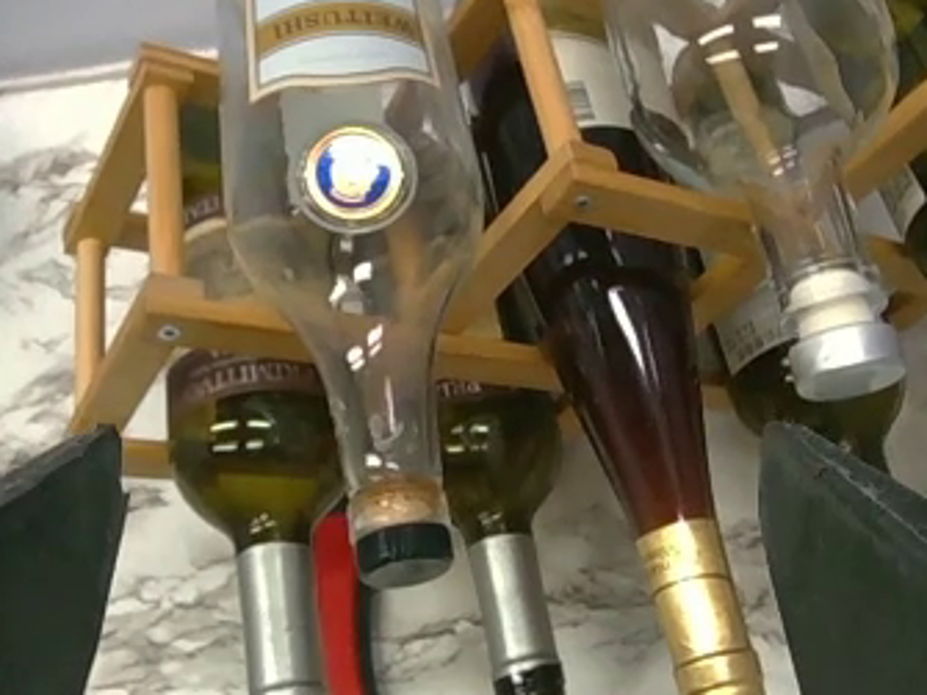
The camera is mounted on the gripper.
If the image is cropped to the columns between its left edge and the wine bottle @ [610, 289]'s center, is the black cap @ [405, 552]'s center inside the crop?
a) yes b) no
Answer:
a) yes
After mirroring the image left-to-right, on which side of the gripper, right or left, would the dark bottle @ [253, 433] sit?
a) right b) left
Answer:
a) right
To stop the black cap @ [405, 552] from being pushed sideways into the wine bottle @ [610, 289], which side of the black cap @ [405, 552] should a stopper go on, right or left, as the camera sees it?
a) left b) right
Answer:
b) right
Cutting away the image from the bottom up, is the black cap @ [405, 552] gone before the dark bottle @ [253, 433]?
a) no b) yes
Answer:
b) yes
